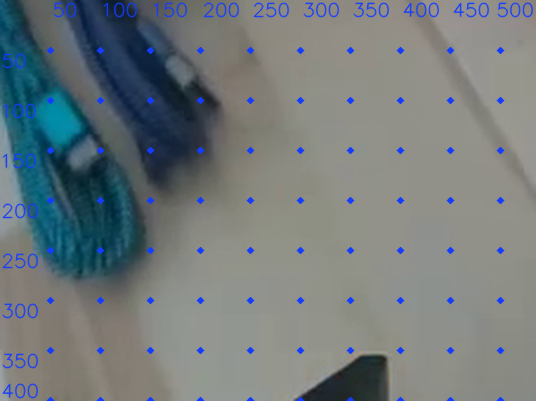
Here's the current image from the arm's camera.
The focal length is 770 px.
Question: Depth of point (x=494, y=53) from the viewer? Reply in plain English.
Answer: Around 16.8 cm.

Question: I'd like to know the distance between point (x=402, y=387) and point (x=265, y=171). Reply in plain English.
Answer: Around 6.3 cm.

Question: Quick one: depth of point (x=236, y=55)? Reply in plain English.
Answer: 20.5 cm, roughly.

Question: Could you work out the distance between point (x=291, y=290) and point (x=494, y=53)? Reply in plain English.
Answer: I'd say 6.9 cm.

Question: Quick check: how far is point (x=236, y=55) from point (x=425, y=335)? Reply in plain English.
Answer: Around 9.2 cm, point to point.

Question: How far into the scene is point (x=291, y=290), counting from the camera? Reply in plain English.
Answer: About 16.9 cm from the camera.

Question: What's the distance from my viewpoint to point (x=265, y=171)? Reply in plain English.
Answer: It's about 18.5 cm away.

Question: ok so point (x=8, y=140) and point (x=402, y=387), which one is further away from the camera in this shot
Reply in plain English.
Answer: That's point (x=8, y=140).

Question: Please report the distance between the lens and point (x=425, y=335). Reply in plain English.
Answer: Its depth is about 14.9 cm.

